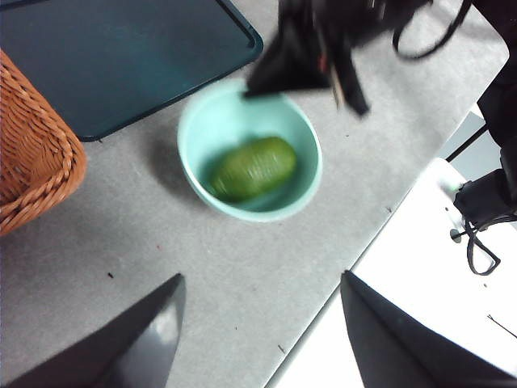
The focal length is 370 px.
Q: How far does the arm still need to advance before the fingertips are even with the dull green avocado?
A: 221mm ahead.
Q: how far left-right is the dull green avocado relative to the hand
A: I'd say 11mm to the left.
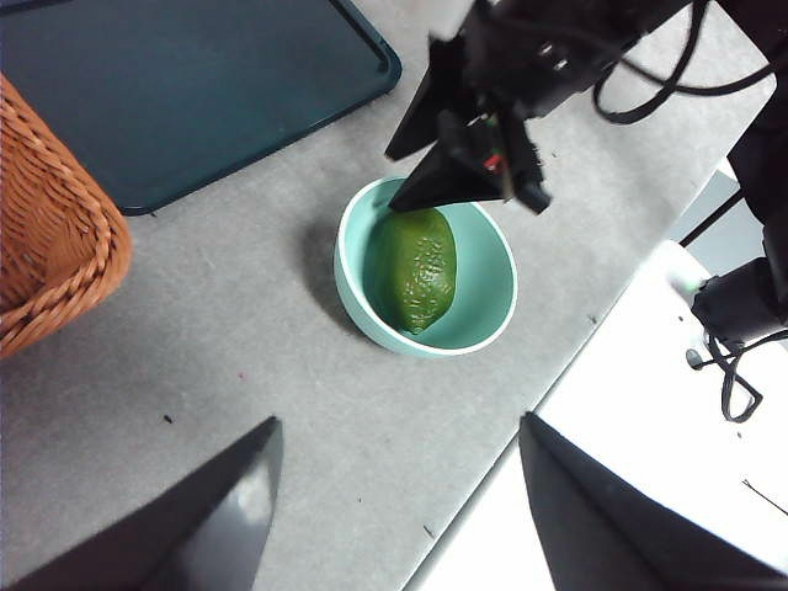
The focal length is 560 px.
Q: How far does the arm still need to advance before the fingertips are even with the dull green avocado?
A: 224mm ahead.
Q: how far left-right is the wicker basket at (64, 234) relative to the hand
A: I'd say 162mm to the left.
